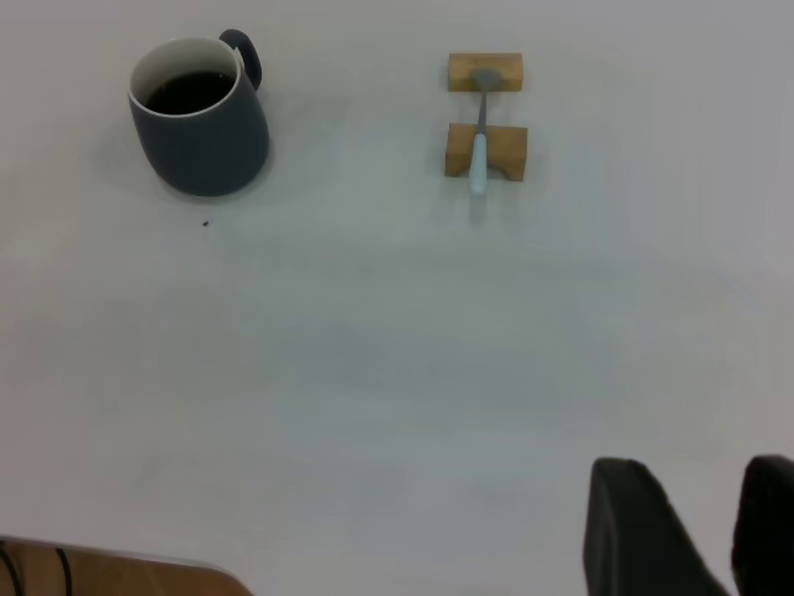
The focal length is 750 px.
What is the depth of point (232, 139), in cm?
55.5
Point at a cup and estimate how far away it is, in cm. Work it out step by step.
Location: (205, 138)
Edges: (186, 39), (217, 196)
Size in the image = √((217 − 186)² + (196 − 39)²) = 160 px
Physical size ≈ 11.6 cm
Distance from the camera = focal length × physical size / size in the image = 750 × 11.6 / 160 = 54.4 cm
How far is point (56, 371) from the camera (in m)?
0.52
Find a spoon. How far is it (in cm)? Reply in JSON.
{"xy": [480, 163], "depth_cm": 56.9}
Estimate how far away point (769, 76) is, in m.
0.65
